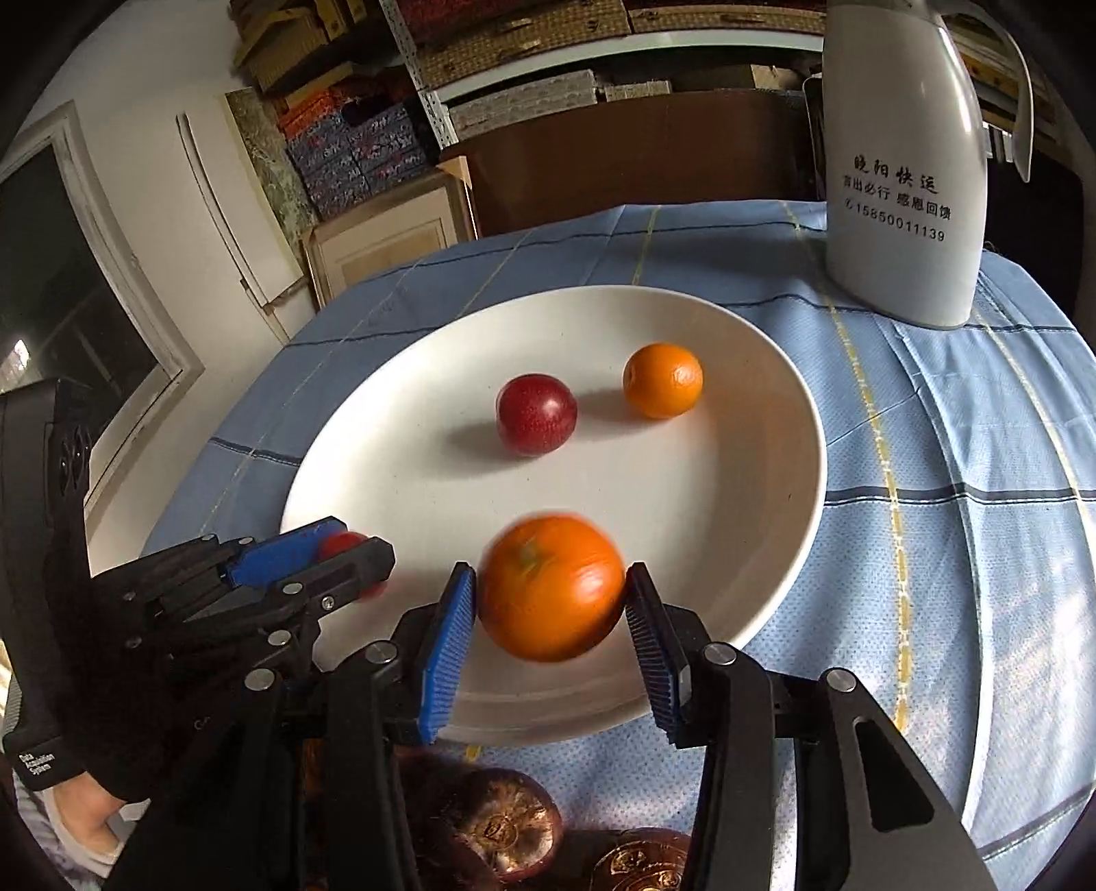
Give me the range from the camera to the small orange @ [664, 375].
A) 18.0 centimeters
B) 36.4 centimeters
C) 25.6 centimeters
A
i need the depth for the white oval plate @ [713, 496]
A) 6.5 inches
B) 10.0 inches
A
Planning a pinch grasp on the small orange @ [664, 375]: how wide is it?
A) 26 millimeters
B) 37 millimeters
B
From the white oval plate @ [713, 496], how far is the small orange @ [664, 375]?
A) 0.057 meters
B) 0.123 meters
A
